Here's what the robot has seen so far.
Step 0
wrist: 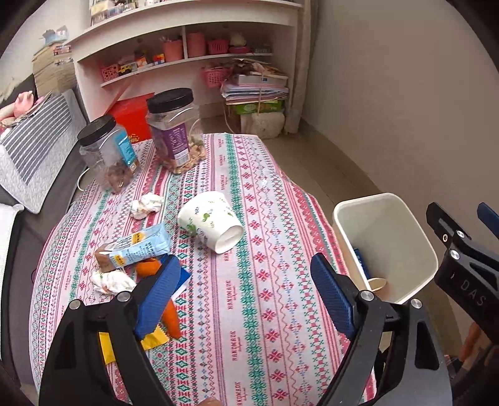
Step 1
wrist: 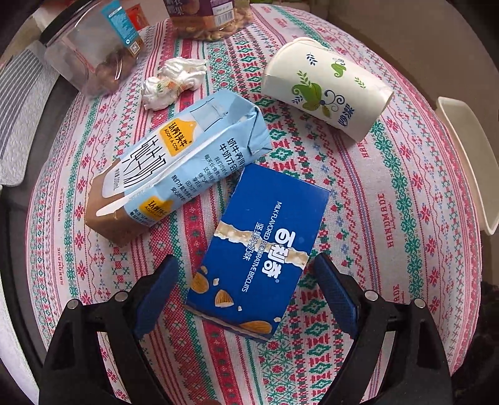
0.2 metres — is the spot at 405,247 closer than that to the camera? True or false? true
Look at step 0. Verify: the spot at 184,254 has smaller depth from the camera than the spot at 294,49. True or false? true
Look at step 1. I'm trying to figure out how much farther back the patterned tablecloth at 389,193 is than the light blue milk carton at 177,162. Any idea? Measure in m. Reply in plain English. The patterned tablecloth at 389,193 is more remote from the camera than the light blue milk carton at 177,162 by 0.028 metres.
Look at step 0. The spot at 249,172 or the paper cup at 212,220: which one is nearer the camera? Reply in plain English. Between the spot at 249,172 and the paper cup at 212,220, the one that comes first in depth is the paper cup at 212,220.
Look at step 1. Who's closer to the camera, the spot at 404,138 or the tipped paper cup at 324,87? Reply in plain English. From the camera's viewpoint, the closer of the spot at 404,138 and the tipped paper cup at 324,87 is the tipped paper cup at 324,87.
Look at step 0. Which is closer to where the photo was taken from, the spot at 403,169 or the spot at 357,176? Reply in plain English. Measured from the camera, the closer of the spot at 403,169 and the spot at 357,176 is the spot at 403,169.
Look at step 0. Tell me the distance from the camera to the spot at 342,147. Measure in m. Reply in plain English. The camera sees the spot at 342,147 at a depth of 0.771 metres.
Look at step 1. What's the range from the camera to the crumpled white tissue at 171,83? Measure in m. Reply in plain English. The camera sees the crumpled white tissue at 171,83 at a depth of 0.130 metres.
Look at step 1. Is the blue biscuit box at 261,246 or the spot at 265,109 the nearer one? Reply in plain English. In the depth comparison of the blue biscuit box at 261,246 and the spot at 265,109, the closer one is the blue biscuit box at 261,246.
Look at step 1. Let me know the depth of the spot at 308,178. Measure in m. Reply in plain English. The spot at 308,178 appears at a camera distance of 0.128 metres.
